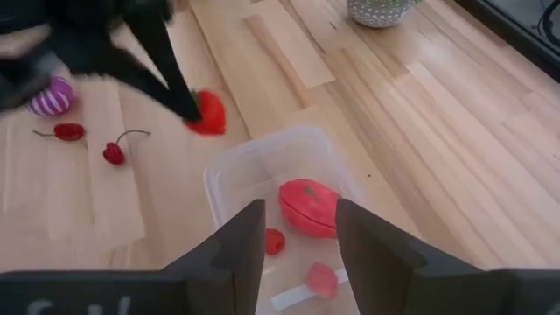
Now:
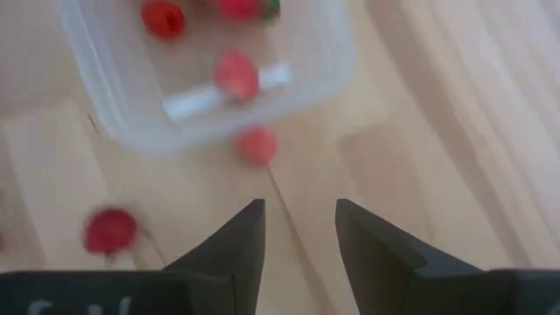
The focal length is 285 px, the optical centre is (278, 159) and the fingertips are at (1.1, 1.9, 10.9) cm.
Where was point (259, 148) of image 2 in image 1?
out of view
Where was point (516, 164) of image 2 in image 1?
out of view
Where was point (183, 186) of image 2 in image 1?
out of view
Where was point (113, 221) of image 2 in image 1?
out of view
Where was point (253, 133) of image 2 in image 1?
out of view
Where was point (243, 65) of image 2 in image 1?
[327, 276]
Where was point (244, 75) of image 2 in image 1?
[329, 284]
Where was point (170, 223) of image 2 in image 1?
out of view
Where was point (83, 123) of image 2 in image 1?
out of view
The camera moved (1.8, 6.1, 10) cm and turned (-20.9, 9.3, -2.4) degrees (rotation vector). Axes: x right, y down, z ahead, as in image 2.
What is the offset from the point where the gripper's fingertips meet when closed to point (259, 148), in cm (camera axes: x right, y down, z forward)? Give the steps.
Match in image 1: out of view, so can't triangulate
Estimated depth ≈ 16.4 cm
Right of the camera = (x − centre x) × depth ÷ focal length = (259 − 278) × 16.4 ÷ 285 = -1.1 cm
Down from the camera = (y − centre y) × depth ÷ focal length = (148 − 159) × 16.4 ÷ 285 = -0.6 cm
Offset = (right, down, depth) − fingertips = (-1.1, -0.6, 16.4) − (1.1, 1.9, 10.9) = (-2.2, -2.5, 5.5) cm
Between the fingers? no
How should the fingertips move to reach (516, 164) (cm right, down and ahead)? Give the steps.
Match in image 1: out of view, so can't triangulate
Estimated depth ≈ 20.2 cm
Right of the camera ≈ 17.2 cm
Down from the camera ≈ 0.3 cm
Offset = (right, down, depth) − fingertips = (17.2, 0.3, 20.2) − (1.1, 1.9, 10.9) = (16.1, -1.6, 9.3) cm
Between the fingers? no
